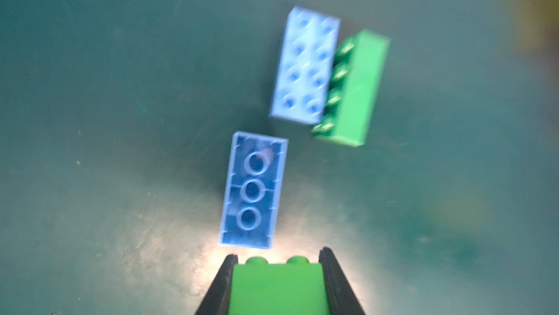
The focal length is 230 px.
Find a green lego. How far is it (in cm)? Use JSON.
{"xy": [360, 58], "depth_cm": 14.2}
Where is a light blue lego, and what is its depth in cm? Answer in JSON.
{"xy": [258, 153], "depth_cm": 14.0}
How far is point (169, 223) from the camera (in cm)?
15.6
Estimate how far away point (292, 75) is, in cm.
14.7
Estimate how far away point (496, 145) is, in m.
0.196
